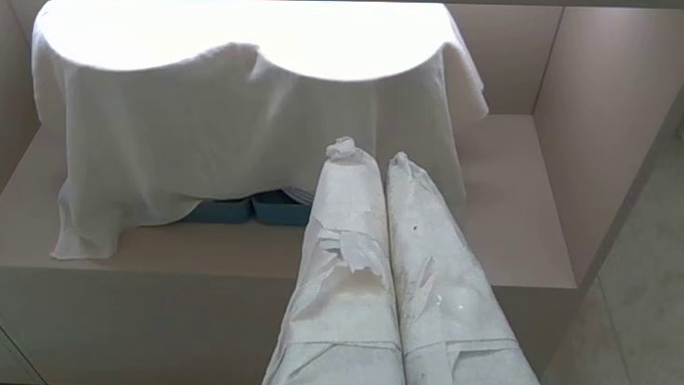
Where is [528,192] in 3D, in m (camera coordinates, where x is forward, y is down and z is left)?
(0.877, 0.000, -0.273)

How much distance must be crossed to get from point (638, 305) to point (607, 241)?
0.631 metres

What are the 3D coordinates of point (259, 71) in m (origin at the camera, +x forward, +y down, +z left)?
(0.676, -0.136, 0.094)

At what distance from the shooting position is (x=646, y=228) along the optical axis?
1.339 metres

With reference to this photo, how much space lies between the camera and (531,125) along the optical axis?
98.4cm

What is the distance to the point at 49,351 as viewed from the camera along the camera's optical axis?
952 mm

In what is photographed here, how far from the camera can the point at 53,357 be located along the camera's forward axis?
96.8 centimetres

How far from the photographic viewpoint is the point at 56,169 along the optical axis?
89.8 centimetres

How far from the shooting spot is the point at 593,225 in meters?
0.714

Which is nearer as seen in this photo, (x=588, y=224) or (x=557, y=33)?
(x=588, y=224)

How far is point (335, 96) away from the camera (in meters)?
0.658

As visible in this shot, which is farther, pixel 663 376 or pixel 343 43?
pixel 663 376

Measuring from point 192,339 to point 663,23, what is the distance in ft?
2.421

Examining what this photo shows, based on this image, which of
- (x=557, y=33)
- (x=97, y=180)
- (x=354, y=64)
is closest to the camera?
(x=354, y=64)

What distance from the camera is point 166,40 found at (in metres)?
0.694

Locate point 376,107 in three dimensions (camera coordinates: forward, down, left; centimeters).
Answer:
(66.6, -9.4, -3.7)

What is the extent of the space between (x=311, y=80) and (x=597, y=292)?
2.853 feet

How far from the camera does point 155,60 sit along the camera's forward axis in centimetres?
67.7

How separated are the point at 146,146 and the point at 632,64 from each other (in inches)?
21.86

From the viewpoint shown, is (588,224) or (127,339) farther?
(127,339)

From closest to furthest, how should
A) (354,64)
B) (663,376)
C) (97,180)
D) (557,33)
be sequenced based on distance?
1. (354,64)
2. (97,180)
3. (557,33)
4. (663,376)

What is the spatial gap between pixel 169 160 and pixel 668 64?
0.553 m

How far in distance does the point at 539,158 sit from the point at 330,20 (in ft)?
1.360
